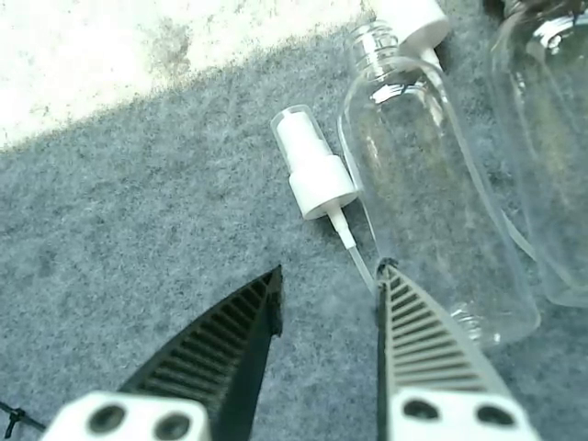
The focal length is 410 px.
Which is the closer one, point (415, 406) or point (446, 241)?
point (415, 406)

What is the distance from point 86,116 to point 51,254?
68 mm

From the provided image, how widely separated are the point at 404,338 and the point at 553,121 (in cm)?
10.9

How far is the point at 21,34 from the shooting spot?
8.35 inches

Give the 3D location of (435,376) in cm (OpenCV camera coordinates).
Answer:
(2.8, 3.1, 8.3)

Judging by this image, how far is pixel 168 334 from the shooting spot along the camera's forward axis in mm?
182

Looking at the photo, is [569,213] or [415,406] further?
[569,213]

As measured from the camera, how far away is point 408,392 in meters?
0.08

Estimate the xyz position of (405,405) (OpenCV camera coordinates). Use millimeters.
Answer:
(20, 33, 75)

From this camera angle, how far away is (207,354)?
0.10 meters

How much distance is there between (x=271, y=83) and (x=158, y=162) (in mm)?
62

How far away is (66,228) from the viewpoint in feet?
0.65

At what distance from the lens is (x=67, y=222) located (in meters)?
0.20

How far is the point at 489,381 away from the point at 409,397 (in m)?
0.02

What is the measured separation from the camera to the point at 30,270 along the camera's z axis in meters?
0.20

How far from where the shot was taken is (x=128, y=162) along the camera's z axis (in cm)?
19.2

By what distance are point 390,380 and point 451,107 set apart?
11.6cm

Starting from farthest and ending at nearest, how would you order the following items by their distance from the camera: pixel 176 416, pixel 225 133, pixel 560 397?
pixel 225 133 → pixel 560 397 → pixel 176 416

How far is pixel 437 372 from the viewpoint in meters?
0.09

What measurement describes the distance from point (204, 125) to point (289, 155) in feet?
0.16

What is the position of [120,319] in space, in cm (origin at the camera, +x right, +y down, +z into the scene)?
(-7.8, 4.4, 18.8)

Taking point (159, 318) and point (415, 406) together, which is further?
point (159, 318)

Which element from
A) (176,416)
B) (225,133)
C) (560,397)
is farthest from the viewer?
(225,133)
